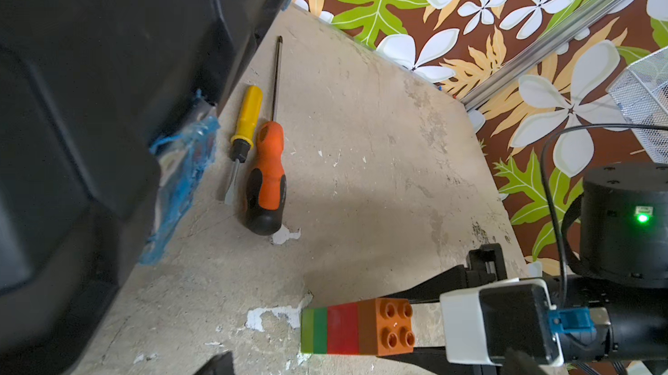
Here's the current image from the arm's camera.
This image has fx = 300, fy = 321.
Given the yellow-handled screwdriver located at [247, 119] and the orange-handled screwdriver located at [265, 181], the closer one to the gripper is the orange-handled screwdriver.
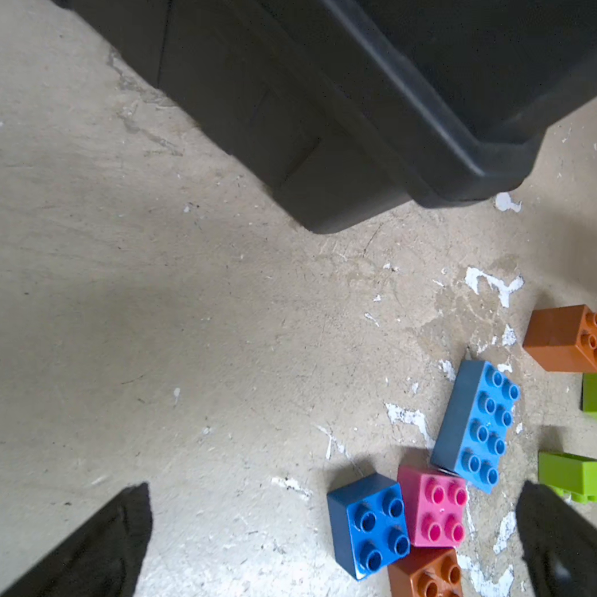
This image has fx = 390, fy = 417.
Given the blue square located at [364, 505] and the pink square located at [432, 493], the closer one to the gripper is the blue square.
